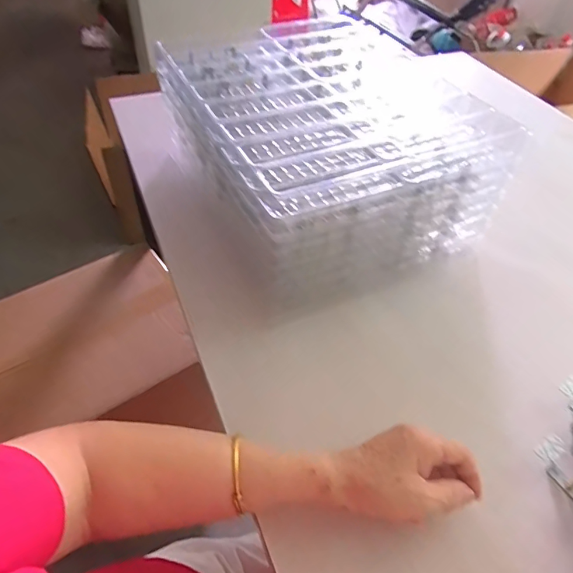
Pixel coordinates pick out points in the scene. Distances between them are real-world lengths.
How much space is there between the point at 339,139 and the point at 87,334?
0.624m

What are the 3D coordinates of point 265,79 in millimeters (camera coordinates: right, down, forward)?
(-30, -297, 642)

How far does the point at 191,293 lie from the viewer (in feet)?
2.063

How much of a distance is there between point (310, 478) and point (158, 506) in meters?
0.125

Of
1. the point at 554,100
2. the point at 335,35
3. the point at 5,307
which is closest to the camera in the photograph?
the point at 335,35

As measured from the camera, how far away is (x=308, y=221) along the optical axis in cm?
47.4

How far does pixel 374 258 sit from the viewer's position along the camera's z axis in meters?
0.555

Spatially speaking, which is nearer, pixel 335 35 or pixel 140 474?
pixel 140 474

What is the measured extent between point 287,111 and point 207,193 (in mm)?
153

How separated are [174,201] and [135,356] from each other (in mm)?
302

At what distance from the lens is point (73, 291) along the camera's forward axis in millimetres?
949

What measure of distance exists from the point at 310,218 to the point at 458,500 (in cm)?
29.8

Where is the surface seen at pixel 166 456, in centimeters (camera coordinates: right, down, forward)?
(-9.8, 14.0, 36.9)

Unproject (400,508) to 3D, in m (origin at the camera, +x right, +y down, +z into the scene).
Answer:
(0.096, 0.186, 0.377)

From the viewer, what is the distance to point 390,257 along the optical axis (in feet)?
1.876

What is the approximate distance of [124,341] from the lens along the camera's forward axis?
2.631 ft

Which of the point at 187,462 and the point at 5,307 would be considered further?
the point at 5,307

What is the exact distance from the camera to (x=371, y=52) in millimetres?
700

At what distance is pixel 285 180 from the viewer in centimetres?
49.7

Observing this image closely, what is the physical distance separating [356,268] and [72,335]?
1.985ft

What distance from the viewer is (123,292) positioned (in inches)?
37.73

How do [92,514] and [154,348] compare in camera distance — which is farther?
[154,348]

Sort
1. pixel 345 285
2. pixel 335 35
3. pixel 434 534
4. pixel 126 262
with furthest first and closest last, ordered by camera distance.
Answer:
1. pixel 126 262
2. pixel 335 35
3. pixel 345 285
4. pixel 434 534
